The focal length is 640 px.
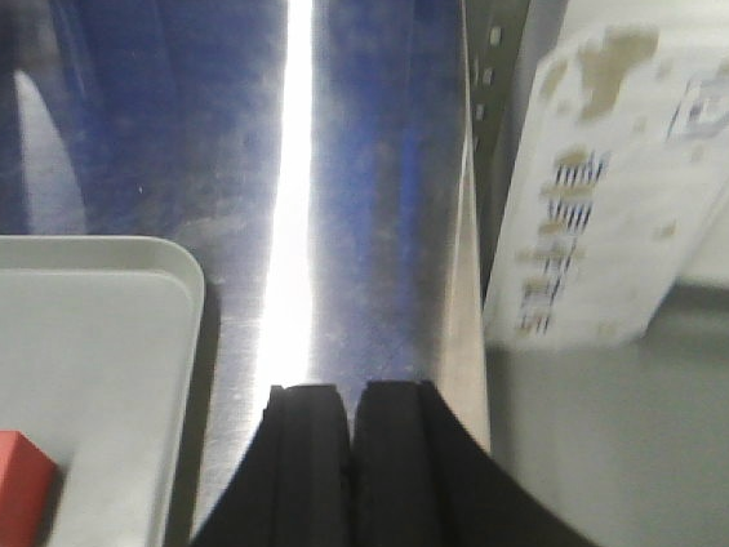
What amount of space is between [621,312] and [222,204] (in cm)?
96.7

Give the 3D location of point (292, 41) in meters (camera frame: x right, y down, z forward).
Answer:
(-0.048, -0.155, 0.423)

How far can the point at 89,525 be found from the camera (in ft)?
0.789

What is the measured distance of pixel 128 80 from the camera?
40.0 cm

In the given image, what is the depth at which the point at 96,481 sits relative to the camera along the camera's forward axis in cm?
24.9

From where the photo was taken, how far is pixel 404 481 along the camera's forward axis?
89 mm

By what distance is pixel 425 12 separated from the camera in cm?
44.3

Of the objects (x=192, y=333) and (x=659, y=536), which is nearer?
(x=192, y=333)

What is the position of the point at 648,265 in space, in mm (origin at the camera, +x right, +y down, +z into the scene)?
(451, -14, 1035)

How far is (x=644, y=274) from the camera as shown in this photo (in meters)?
1.053

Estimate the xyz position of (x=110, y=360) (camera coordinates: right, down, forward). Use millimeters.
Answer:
(-110, 38, 278)

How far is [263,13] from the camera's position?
443mm

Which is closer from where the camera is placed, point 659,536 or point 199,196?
point 199,196

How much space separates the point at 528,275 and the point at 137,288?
83.5 cm

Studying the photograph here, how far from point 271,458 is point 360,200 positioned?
0.254 meters

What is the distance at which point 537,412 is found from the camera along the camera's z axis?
46.08 inches

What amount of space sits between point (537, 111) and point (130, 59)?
52.6cm

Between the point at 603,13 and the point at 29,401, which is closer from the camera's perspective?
the point at 29,401

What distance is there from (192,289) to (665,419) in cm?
107.2

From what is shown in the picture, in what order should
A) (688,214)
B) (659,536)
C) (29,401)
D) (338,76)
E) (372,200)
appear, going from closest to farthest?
1. (29,401)
2. (372,200)
3. (338,76)
4. (688,214)
5. (659,536)

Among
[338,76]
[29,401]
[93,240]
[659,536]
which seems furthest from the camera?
[659,536]

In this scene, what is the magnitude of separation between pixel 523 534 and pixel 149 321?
24.5 cm

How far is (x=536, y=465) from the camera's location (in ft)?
3.654
